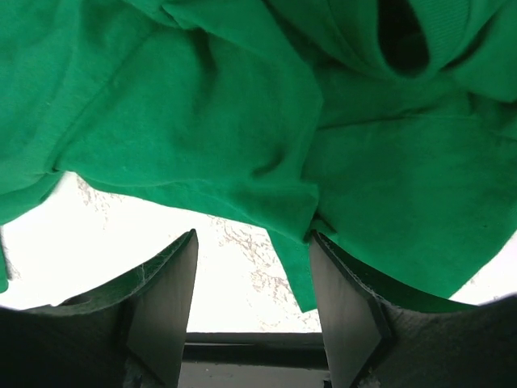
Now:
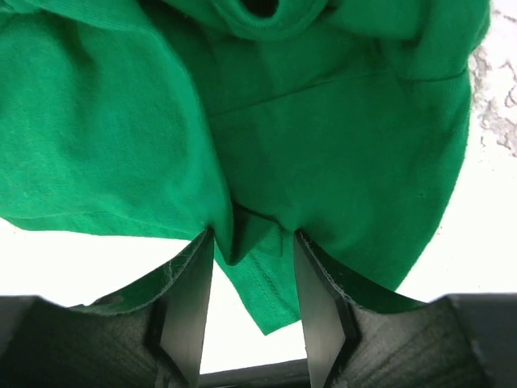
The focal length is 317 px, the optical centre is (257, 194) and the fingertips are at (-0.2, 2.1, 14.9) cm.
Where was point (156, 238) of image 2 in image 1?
[220, 218]
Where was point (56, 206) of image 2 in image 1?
[146, 182]
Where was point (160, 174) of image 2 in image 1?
[249, 171]
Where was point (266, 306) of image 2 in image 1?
[310, 289]
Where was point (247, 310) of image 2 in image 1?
[291, 289]
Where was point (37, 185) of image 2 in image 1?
[138, 163]
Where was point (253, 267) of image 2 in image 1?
[305, 256]
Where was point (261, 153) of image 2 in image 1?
[340, 166]
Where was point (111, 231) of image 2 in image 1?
[179, 204]
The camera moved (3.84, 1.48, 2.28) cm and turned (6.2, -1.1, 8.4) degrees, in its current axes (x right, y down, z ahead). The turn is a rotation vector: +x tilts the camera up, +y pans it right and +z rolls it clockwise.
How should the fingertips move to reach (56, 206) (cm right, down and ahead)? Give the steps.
In image 1: (146, 182)
Lens distortion: small
With the camera's turn undone = (146, 182) rotated by (-6.2, 1.1, -8.4) degrees = (154, 232)
Shift in x = 154 - 56 = 98 px
Pixels from centre = 154 - 257 = -103 px
Depth = (focal length * move right - pixels from centre * move ahead) / shift = (317 * 3.84 - (-103) * 2.28) / 98 = (1217.28 - (-234.84)) / 98 = 1452.12 / 98 = 14.8 cm
Right of the camera = (x - centre x) * depth / focal length = (56 - 257) * 14.8 / 317 = -9.4 cm
Down from the camera = (y - centre y) * depth / focal length = (206 - 194) * 14.8 / 317 = 0.6 cm
From the fingertips = (right, down, depth) - fingertips = (-9.4, 0.6, 14.8) - (-0.2, 2.1, 14.9) = (-9.2, -1.5, -0.1) cm
Would closing now pinch that exact spot? no
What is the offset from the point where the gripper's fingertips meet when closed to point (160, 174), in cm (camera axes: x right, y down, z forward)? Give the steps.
In image 1: (249, 171)
Lens distortion: small
With the camera's turn undone = (249, 171) rotated by (-6.2, 1.1, -8.4) degrees = (254, 206)
Shift in x = 254 - 160 = 94 px
Pixels from centre = 254 - 257 = -3 px
Depth = (focal length * move right - pixels from centre * move ahead) / shift = (317 * 3.84 - (-3) * 2.28) / 94 = (1217.28 - (-6.84)) / 94 = 1224.12 / 94 = 13.0 cm
Right of the camera = (x - centre x) * depth / focal length = (160 - 257) * 13.0 / 317 = -4.0 cm
Down from the camera = (y - centre y) * depth / focal length = (174 - 194) * 13.0 / 317 = -0.8 cm
From the fingertips = (right, down, depth) - fingertips = (-4.0, -0.8, 13.0) - (-0.2, 2.1, 14.9) = (-3.8, -2.9, -1.9) cm
Would closing now pinch that exact spot? no
